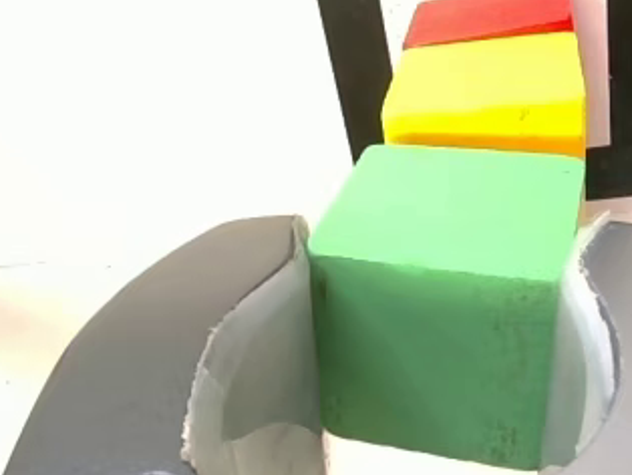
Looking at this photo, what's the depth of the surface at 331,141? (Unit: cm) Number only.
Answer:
25.7
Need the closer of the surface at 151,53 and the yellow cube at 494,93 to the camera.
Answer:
yellow cube at 494,93
